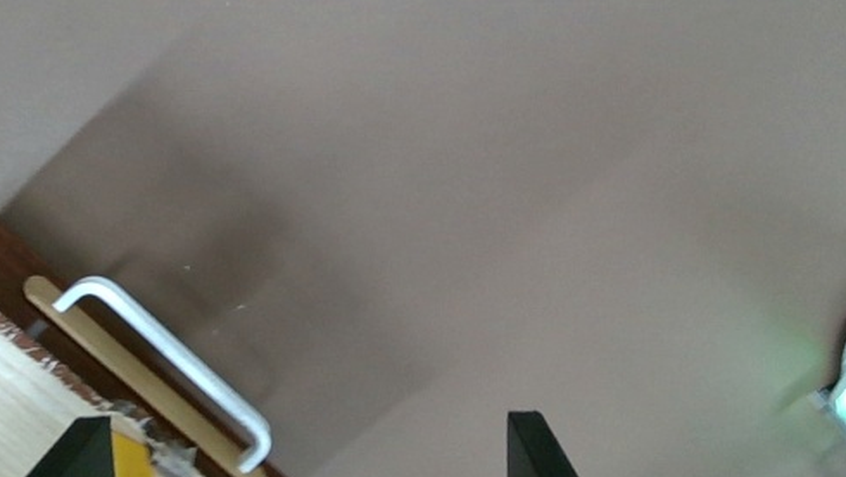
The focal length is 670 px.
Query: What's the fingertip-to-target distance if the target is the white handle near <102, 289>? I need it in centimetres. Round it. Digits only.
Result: 27
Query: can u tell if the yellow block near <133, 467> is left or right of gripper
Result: left
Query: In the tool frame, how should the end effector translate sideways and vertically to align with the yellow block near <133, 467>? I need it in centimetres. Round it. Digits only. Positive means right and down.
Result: [-13, 16]
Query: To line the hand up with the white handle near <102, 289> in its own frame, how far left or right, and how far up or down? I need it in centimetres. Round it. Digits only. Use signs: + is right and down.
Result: [-14, 3]
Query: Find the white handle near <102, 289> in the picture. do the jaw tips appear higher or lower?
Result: lower
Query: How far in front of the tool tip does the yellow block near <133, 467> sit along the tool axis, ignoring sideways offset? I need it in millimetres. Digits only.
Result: 254
